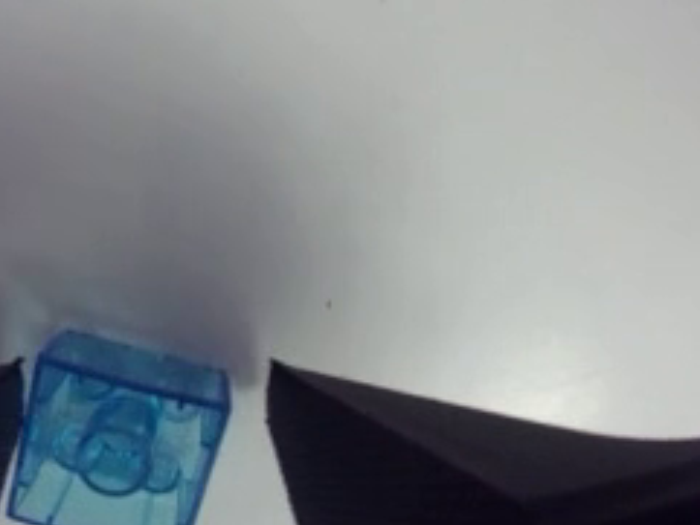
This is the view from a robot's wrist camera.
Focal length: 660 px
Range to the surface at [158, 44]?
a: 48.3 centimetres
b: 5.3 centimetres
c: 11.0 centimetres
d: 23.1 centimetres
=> c
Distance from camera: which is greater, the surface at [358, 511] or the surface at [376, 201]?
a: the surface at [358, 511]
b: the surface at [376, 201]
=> b
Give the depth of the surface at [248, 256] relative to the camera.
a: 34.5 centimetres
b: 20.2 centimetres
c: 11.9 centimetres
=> c
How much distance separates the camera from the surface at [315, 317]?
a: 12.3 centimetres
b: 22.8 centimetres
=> a
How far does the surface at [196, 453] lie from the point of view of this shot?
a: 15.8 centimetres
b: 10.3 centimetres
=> b
